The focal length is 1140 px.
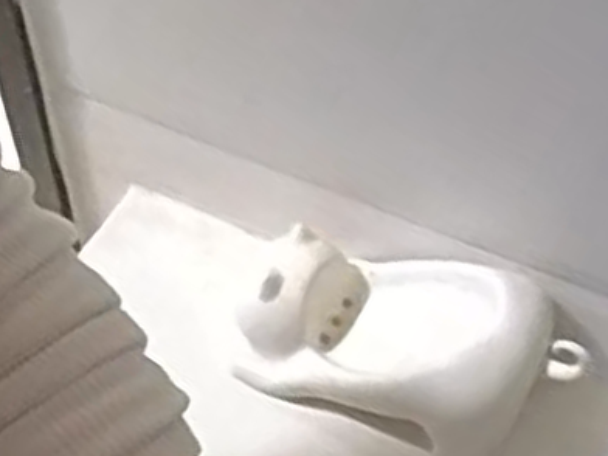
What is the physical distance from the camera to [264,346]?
0.530 meters

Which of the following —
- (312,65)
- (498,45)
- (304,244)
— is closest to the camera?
(498,45)

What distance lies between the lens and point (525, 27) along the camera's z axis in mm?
425

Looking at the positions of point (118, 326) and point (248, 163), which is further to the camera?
point (248, 163)

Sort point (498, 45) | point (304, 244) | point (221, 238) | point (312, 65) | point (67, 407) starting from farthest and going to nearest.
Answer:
point (221, 238), point (304, 244), point (312, 65), point (498, 45), point (67, 407)

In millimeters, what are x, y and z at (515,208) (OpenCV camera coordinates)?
(89, -8, 491)

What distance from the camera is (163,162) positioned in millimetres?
596

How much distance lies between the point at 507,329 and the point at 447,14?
13.4 centimetres

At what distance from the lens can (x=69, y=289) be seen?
335 mm

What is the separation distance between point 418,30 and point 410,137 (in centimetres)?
5.6

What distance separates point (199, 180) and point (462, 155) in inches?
6.50

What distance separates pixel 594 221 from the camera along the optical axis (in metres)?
0.473

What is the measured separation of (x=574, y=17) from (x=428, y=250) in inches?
6.40

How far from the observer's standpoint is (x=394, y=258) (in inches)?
22.12

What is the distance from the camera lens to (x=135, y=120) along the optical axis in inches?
22.99

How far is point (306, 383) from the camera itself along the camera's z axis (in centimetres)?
52.2

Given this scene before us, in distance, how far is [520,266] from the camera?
0.522 meters

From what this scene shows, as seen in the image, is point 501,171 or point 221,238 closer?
point 501,171

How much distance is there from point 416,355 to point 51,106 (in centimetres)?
24.3

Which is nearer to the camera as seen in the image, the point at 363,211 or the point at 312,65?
the point at 312,65

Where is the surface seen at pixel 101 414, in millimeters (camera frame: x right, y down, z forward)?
(-58, 53, 321)

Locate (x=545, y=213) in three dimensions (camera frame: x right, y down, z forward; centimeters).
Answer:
(10.0, -0.6, 48.3)

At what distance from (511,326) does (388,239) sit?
9.4cm
